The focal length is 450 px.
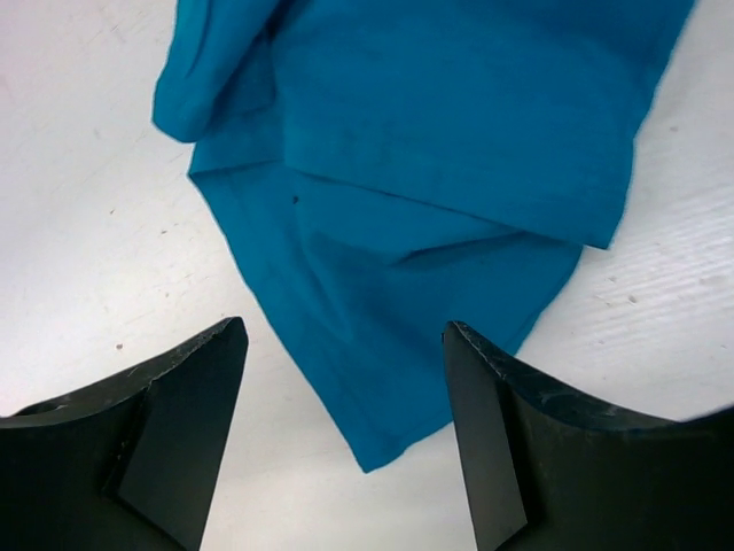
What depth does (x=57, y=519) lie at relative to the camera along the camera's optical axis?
6.3 cm

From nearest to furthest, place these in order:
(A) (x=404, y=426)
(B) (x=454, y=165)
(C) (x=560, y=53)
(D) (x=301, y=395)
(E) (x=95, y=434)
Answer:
(E) (x=95, y=434) < (C) (x=560, y=53) < (B) (x=454, y=165) < (A) (x=404, y=426) < (D) (x=301, y=395)

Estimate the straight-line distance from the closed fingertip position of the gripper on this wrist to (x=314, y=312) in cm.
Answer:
10.3

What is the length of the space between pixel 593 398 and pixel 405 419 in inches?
6.98

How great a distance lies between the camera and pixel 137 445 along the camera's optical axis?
0.080 metres

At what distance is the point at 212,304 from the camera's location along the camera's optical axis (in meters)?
0.293

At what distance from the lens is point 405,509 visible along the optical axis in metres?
0.270

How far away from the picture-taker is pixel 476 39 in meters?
0.178

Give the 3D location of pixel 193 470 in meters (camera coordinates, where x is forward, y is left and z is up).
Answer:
(0.107, 0.039, -0.045)

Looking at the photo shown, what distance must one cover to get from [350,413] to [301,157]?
0.483 feet

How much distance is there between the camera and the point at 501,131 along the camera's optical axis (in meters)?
0.184

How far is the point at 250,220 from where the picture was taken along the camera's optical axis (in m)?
0.264

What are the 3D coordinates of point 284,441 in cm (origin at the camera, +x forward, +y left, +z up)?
(29.5, 4.8, -10.6)

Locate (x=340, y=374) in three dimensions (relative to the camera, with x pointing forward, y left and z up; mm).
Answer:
(262, 11, -55)

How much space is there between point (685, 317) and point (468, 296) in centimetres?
9.2

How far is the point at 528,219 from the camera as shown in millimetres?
183

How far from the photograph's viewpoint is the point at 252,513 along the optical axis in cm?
32.1

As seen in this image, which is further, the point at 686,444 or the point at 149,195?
the point at 149,195

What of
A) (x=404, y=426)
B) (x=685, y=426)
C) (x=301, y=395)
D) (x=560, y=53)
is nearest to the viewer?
(x=685, y=426)

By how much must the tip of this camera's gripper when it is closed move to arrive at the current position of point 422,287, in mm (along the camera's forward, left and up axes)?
(81, -38, 13)

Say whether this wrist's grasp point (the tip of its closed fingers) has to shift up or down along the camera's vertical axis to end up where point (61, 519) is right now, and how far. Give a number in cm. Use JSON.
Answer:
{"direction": "down", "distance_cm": 1.8}

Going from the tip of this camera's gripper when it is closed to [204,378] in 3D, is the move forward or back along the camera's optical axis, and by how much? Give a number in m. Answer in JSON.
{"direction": "back", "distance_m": 0.035}

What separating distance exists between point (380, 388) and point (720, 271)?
0.166 metres

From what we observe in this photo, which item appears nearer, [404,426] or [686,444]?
[686,444]

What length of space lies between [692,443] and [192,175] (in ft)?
0.880

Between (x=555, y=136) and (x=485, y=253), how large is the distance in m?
0.061

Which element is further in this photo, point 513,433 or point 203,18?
point 203,18
